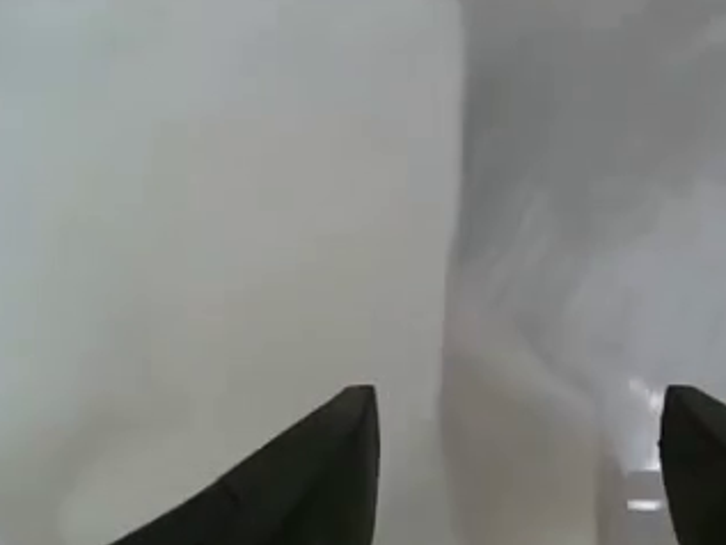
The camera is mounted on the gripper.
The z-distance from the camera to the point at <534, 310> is 192 millimeters.
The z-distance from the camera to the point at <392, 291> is 194 millimeters.
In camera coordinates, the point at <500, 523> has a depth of 178 millimeters.
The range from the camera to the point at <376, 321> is 193 millimeters.
